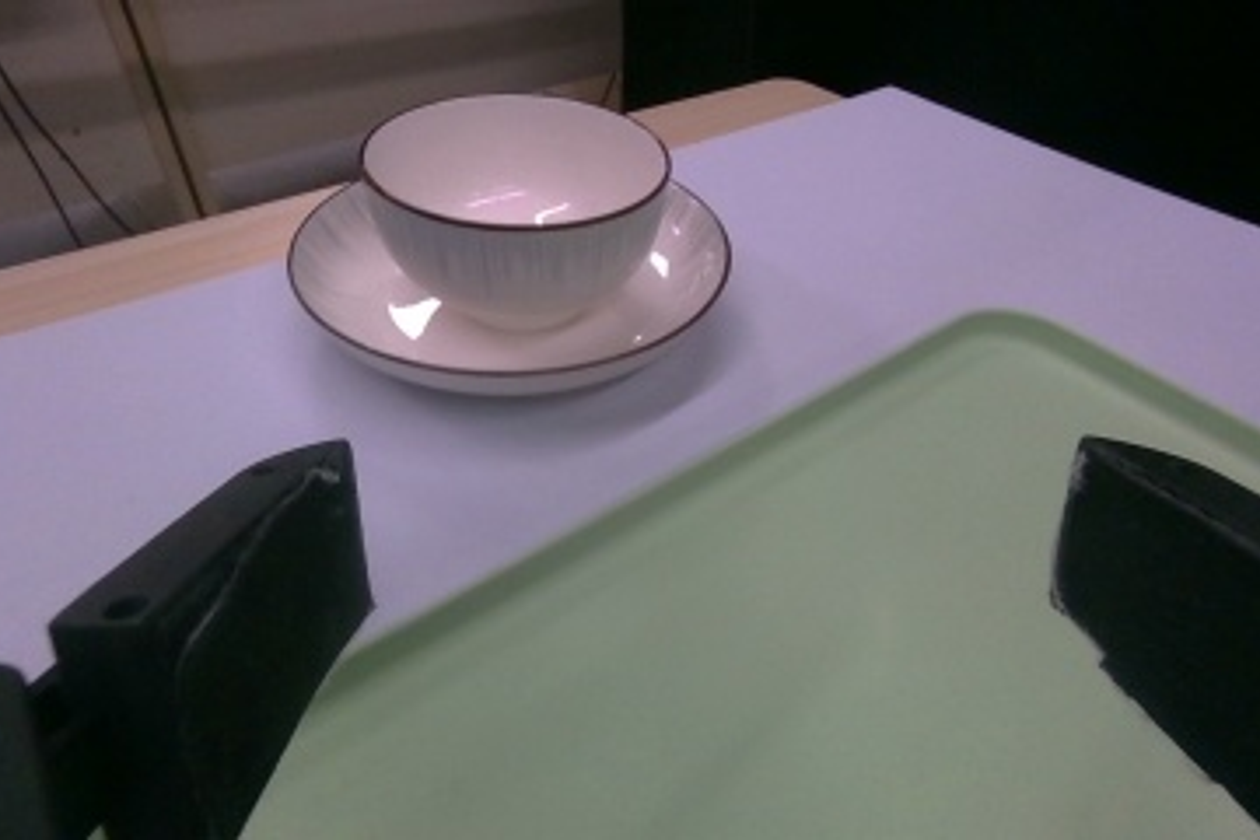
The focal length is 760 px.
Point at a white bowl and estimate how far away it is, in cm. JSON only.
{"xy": [512, 180], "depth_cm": 32.8}
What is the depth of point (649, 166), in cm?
29.4
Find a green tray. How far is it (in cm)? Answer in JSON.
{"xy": [782, 659], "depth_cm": 21.3}
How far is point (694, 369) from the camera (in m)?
0.312
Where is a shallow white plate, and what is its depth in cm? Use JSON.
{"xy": [365, 302], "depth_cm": 31.9}
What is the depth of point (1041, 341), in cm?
32.7
